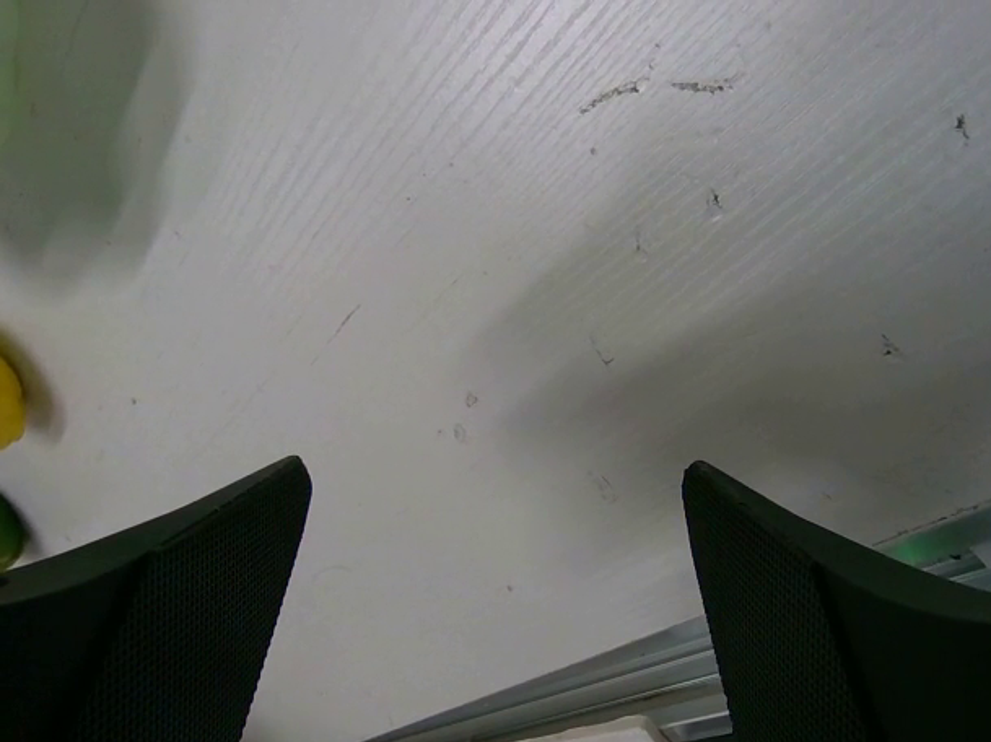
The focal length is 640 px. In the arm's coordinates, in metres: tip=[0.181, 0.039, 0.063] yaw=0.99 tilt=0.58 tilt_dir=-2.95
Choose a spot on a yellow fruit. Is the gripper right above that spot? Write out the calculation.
Yellow fruit: at (12, 399)
Where the gripper would land: (576, 378)
Gap right in the image ~ -0.292 m
Gap up in the image ~ -0.065 m
Image right, in the arm's axes = (cos(yaw), sin(yaw)) = (cos(0.99), sin(0.99)) = (0.549, 0.836)
Image up, in the arm's axes = (-sin(yaw), cos(yaw)) = (-0.836, 0.549)
Move = gap right * image right + gap up * image up = -0.292 * (0.549, 0.836) + (-0.065) * (-0.836, 0.549) = (-0.106, -0.280) m
Goal = tip + move = (0.181, 0.039) + (-0.106, -0.280) = (0.075, -0.241) m
Length of the move = sqrt((-0.106)**2 + (-0.280)**2) = 0.299 m
Lined up (within 0.02 m)? 0.299 >= 0.02, so no
